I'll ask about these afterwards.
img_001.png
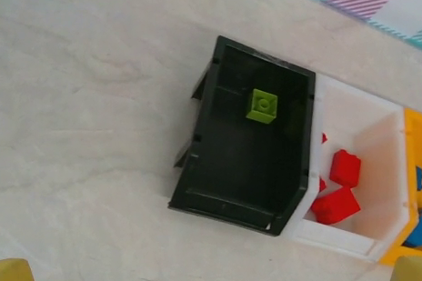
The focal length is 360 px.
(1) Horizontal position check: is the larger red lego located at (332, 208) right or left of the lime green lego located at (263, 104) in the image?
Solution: Right.
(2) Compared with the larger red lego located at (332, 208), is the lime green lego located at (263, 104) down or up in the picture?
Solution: Up.
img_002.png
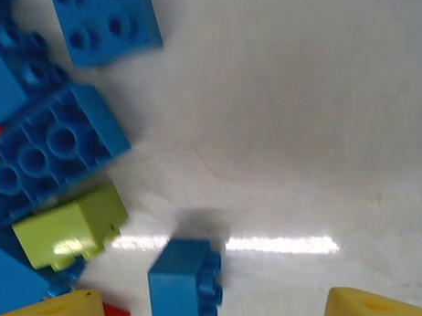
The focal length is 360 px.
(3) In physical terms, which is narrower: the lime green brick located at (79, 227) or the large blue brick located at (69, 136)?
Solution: The lime green brick.
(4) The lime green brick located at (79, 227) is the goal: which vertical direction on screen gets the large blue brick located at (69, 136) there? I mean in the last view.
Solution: Down.
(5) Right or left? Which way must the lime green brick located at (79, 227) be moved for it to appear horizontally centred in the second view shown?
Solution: Right.
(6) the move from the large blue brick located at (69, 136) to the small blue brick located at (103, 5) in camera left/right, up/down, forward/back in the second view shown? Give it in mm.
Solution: 19 mm right; 45 mm up; 17 mm back.
